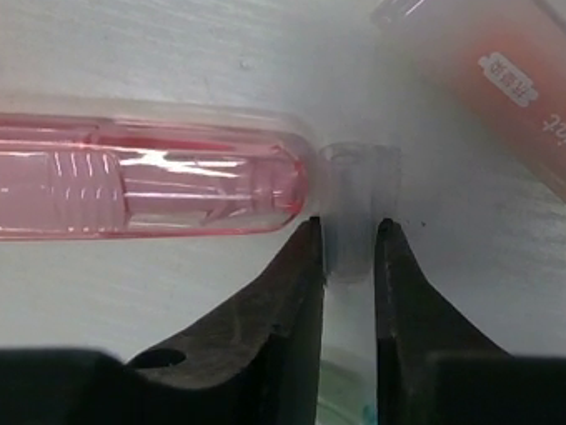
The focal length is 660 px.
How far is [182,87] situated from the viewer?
137 millimetres

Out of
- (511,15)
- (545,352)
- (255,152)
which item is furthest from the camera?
(545,352)

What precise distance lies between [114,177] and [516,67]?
0.269 ft

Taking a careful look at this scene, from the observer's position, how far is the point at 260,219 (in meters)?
0.142

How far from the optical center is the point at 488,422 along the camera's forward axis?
32 mm

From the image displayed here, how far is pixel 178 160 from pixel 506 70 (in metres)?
0.067

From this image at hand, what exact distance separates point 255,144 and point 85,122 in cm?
3.6

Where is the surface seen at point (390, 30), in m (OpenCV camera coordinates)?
(0.020, -0.035, 0.122)

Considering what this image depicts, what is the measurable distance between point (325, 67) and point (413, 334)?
0.215 ft

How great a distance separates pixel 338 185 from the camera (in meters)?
0.143

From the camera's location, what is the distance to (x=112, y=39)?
0.134 meters

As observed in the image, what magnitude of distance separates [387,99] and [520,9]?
33 mm

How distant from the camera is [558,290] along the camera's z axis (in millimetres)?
148

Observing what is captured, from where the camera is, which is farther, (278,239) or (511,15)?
(278,239)

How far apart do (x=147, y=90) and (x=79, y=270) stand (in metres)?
0.050

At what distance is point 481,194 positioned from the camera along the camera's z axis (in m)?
0.139

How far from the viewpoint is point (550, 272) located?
0.480 ft

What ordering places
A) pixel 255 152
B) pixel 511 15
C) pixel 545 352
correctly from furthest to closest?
1. pixel 545 352
2. pixel 255 152
3. pixel 511 15

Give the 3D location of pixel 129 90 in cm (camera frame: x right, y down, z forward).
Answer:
(-3.2, -2.5, 13.9)

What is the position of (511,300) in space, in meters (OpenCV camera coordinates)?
(0.054, 0.021, 0.152)

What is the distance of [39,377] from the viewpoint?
0.036 m

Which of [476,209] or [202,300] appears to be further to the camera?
[202,300]
